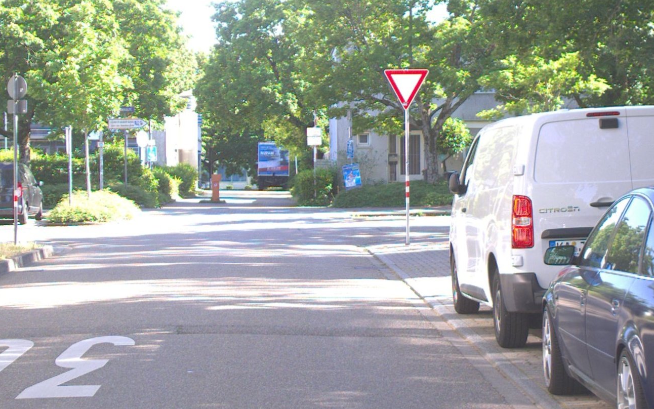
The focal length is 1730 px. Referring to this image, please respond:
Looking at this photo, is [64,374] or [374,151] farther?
[374,151]

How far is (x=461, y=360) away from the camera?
13831 millimetres

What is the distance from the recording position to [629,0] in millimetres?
35514

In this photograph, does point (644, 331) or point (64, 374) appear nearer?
point (644, 331)

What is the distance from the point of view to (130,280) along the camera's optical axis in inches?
878

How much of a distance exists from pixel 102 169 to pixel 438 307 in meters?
44.4

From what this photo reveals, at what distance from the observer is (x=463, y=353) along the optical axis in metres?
14.3

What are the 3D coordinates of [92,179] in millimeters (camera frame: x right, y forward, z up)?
(-8166, 60198, 841)

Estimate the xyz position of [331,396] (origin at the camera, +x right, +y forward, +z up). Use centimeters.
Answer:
(3, 1153, -126)

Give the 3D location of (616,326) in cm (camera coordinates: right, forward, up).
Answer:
(155, 932, -65)

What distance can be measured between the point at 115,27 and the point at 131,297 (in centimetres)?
4097

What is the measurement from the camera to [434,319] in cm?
1734

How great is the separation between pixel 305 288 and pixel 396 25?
4089 cm

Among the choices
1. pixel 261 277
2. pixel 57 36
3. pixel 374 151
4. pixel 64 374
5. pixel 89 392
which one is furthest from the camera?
pixel 374 151

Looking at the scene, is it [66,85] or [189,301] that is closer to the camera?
[189,301]

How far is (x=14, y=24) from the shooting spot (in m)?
56.3

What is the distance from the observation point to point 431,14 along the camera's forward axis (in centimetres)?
6005

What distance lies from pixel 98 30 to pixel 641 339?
142 feet

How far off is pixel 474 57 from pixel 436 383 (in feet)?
161

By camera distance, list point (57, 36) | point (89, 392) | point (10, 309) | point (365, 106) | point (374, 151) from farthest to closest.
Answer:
point (374, 151) → point (365, 106) → point (57, 36) → point (10, 309) → point (89, 392)

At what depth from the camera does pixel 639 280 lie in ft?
30.2

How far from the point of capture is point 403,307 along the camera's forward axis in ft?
61.6

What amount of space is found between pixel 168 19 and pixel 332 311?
4371 cm
